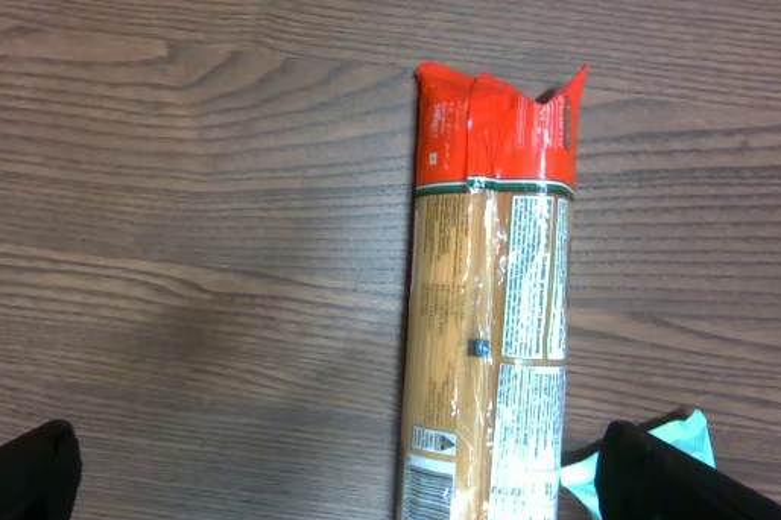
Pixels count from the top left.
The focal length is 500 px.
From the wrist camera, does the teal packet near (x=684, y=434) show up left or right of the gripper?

Right.

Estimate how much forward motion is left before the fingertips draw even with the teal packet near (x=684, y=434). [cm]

Around 12.9 centimetres.

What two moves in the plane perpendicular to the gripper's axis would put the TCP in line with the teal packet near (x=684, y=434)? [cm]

19.1 centimetres to the right, then 12.1 centimetres down.

